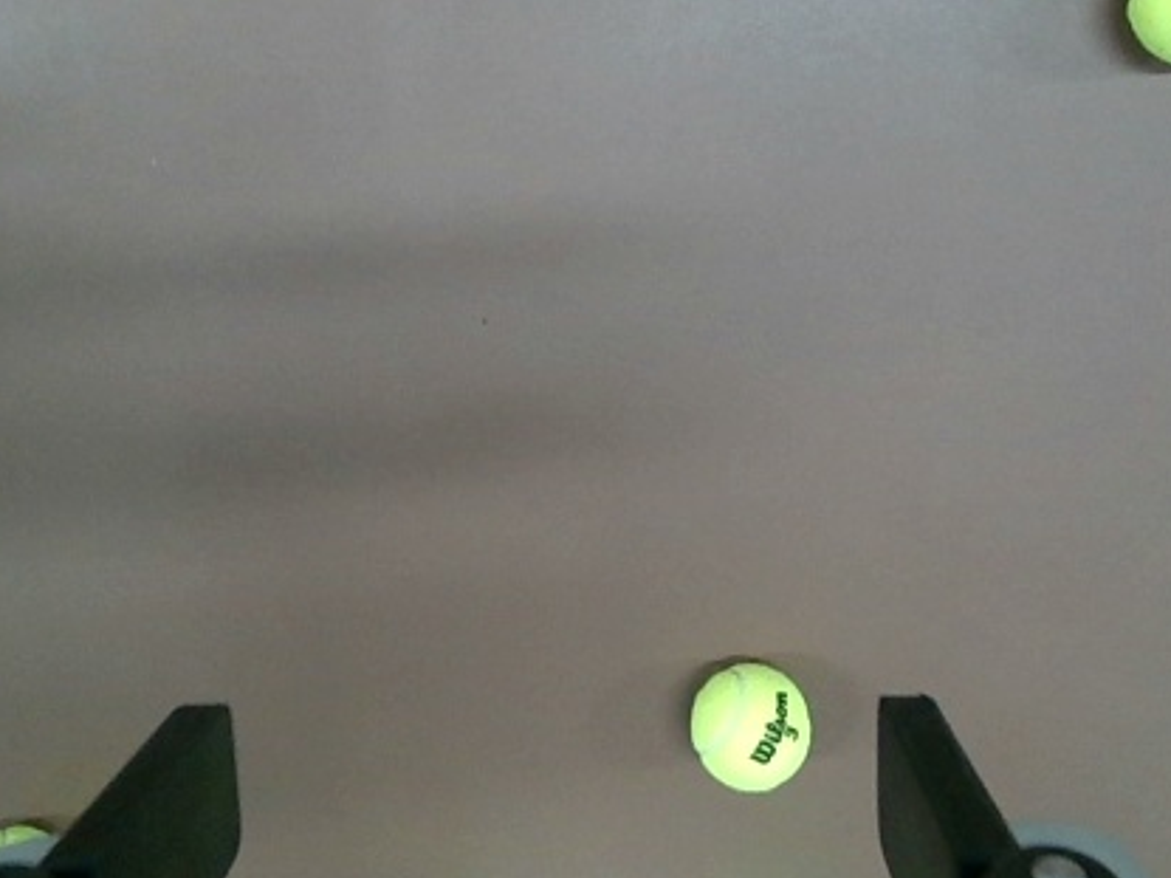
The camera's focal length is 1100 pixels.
Question: Confirm or deny: the Wilson tennis ball is wider than 4.1 cm. (yes/no)
Answer: Yes

